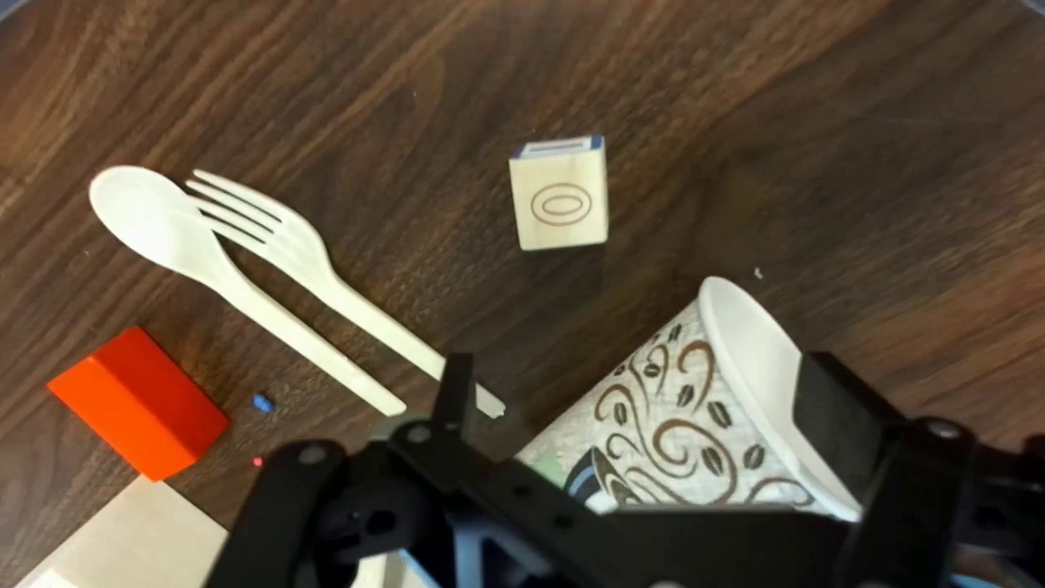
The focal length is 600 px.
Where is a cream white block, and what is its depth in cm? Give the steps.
Position in the image: (560, 205)
Edges: (512, 198), (607, 189)
Size in pixels = sqrt((607 - 512)**2 + (198 - 189)**2) = 95 px
True size ~ 3.1 cm
Depth = focal length * true size / size in pixels = 600 * 3.1 / 95 = 19.6 cm
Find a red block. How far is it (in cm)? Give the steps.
Position in the image: (140, 404)
Edges: (90, 355), (196, 460)
Size in pixels = sqrt((196 - 90)**2 + (460 - 355)**2) = 149 px
True size ~ 6.0 cm
Depth = focal length * true size / size in pixels = 600 * 6.0 / 149 = 24.2 cm
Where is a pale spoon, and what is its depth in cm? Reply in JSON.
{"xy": [246, 295], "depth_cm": 24.5}
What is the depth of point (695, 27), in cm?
19.4
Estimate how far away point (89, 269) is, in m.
0.256
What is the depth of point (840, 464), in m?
0.138
